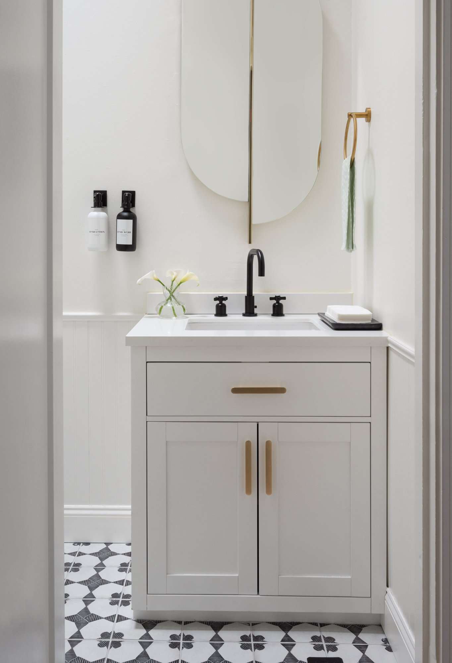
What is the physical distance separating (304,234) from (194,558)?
3.97 ft

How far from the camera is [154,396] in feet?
5.14

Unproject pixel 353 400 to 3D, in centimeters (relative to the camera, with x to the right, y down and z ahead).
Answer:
(36, 19, 157)

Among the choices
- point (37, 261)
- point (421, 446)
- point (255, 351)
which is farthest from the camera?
point (255, 351)

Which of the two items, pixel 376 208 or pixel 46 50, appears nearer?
pixel 46 50

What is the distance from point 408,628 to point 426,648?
18.1 inches

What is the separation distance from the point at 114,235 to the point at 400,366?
120 centimetres

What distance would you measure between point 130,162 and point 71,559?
1.47 meters

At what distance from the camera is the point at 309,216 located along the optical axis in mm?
2115

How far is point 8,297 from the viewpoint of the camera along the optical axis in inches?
25.2

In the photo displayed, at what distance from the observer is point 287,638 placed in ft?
5.15

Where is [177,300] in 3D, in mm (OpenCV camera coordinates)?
(-178, -113, 2035)

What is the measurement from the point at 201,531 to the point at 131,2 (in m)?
1.87

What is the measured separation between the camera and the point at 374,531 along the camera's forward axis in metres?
1.57

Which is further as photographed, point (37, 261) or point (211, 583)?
point (211, 583)

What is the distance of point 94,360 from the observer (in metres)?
2.14

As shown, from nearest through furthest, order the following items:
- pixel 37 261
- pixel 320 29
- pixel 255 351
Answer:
1. pixel 37 261
2. pixel 255 351
3. pixel 320 29

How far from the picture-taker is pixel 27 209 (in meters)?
0.70

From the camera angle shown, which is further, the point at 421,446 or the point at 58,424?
the point at 421,446

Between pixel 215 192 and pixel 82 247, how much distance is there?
547mm

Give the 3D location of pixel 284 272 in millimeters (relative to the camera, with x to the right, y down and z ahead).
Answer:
(224, -225, 2133)

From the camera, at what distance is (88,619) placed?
1647mm

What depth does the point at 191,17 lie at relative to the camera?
204 centimetres
